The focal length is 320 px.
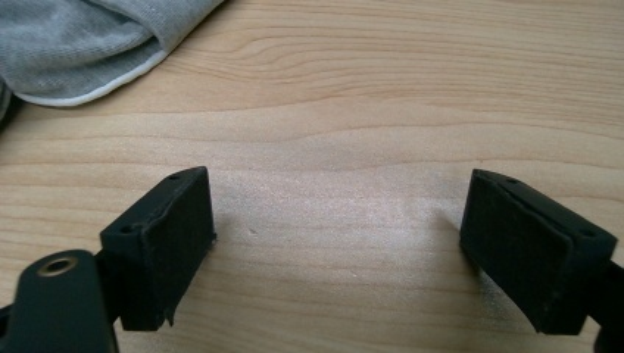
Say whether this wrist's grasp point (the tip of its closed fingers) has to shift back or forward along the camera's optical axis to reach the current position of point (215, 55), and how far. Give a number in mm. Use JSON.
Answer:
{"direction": "forward", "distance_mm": 25}

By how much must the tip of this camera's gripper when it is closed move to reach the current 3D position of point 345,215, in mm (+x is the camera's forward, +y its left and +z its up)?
(-8, -2, -6)

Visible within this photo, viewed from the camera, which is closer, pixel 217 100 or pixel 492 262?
pixel 492 262

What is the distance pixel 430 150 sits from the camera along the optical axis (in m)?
0.115

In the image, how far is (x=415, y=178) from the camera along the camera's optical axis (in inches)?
4.33

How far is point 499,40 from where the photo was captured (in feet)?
0.467

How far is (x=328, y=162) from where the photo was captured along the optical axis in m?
0.113

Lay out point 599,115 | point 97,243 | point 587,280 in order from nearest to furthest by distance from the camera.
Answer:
point 587,280 → point 97,243 → point 599,115

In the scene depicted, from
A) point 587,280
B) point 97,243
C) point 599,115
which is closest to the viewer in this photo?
point 587,280

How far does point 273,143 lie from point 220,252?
0.139 ft

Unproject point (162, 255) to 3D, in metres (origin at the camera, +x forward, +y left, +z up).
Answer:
(0.065, 0.030, -0.016)

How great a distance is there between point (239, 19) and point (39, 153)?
97mm

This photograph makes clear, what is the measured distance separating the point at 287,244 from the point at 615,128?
0.130 metres

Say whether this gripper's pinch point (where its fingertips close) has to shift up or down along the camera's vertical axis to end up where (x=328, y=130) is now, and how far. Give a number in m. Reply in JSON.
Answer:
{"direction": "up", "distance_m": 0.024}

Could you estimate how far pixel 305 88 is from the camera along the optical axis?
12.8 centimetres

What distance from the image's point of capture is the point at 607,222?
0.338 feet

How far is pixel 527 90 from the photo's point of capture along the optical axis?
0.129 meters

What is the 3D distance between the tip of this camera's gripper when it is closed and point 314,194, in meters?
0.009

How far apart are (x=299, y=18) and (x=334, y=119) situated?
60 millimetres

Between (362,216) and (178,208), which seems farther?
(362,216)

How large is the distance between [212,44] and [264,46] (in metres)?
0.023

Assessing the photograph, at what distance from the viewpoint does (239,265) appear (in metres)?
0.096

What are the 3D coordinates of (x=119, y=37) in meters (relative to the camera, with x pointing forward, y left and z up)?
(0.125, 0.075, 0.055)

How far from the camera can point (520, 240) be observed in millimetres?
69

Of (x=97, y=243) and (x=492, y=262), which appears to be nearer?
(x=492, y=262)

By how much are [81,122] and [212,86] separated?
51mm

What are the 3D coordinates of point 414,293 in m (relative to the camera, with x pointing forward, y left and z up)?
(0.093, -0.030, -0.034)
